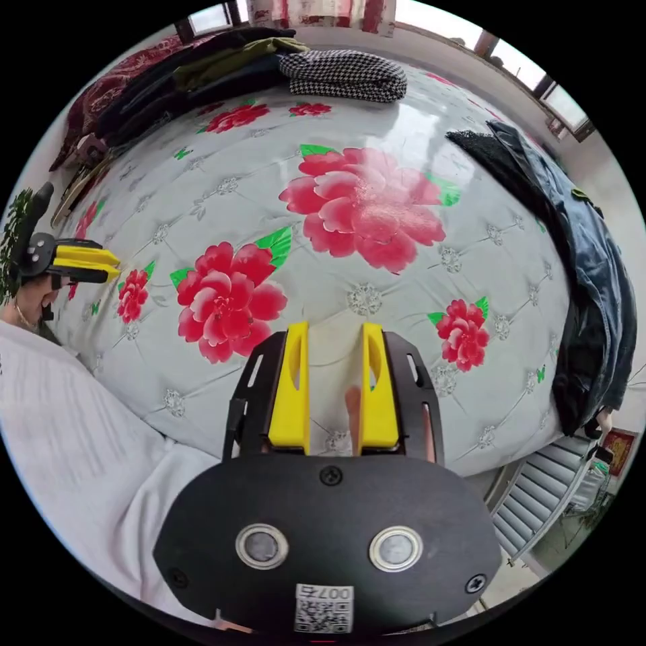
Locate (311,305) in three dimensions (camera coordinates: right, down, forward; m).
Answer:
(-0.011, -0.023, 0.166)

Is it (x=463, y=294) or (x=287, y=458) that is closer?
(x=287, y=458)

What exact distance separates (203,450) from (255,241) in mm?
227

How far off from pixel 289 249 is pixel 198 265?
10.2 cm

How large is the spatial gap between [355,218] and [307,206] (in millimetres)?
53

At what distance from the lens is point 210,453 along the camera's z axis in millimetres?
153

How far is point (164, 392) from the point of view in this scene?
15.9cm

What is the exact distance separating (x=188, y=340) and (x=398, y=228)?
0.811 feet

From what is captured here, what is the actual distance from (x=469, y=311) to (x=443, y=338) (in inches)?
1.87

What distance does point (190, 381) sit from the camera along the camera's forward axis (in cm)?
16.1

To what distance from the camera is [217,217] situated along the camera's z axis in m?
0.177

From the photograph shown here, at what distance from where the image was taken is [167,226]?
17.9 centimetres

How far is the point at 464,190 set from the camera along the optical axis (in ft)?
0.603

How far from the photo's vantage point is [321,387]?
15.9 cm

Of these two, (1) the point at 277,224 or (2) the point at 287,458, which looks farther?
(1) the point at 277,224

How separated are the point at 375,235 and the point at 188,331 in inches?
8.45

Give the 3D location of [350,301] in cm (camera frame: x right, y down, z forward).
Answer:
(2.3, -2.7, 16.6)

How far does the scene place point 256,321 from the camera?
6.52 inches

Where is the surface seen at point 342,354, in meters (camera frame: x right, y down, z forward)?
(0.016, 0.020, 0.162)

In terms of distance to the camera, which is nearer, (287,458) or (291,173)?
(287,458)

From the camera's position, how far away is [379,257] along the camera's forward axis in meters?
0.170
